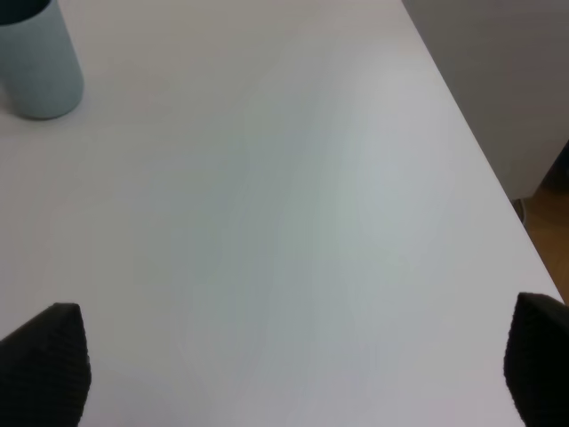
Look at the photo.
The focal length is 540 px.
Operator: what correction lines the end effector up with the teal cup near [40, 70]? horizontal and vertical
Robot: left: 182 millimetres and up: 13 millimetres
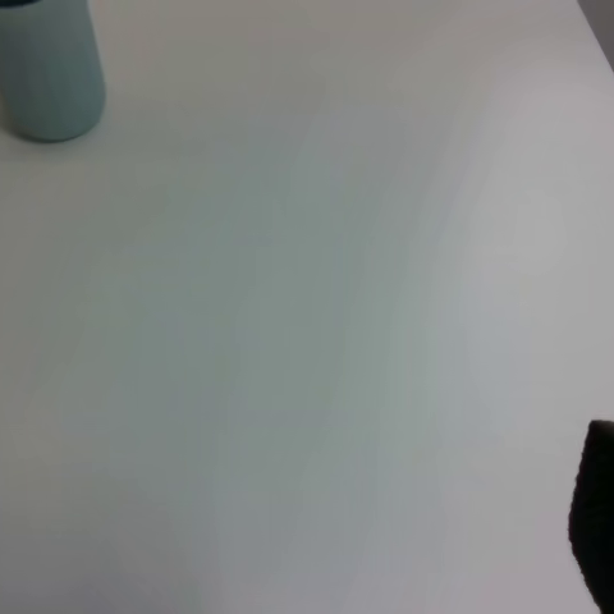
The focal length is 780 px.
Operator: what correction lines the end effector up with the teal cup near [36, 44]? horizontal and vertical
Robot: left: 106 millimetres and up: 42 millimetres
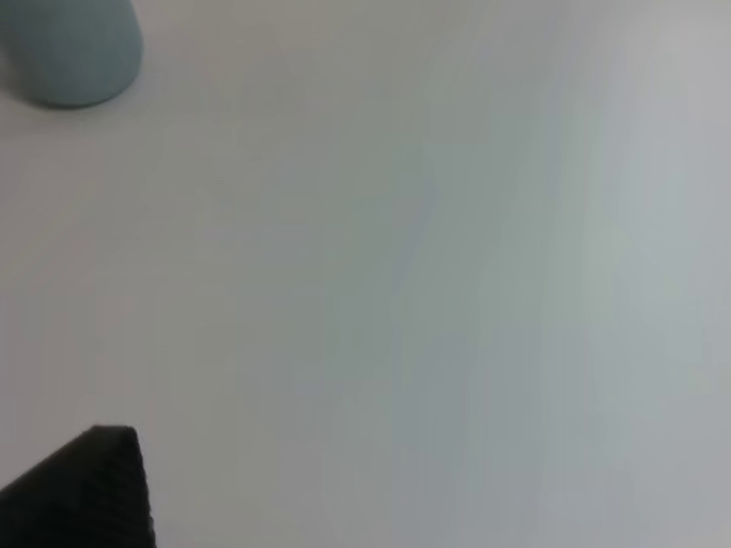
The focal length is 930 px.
Operator: what correction lines the end effector up with the teal cup near [68, 25]? horizontal and vertical
Robot: left: 183 millimetres and up: 12 millimetres
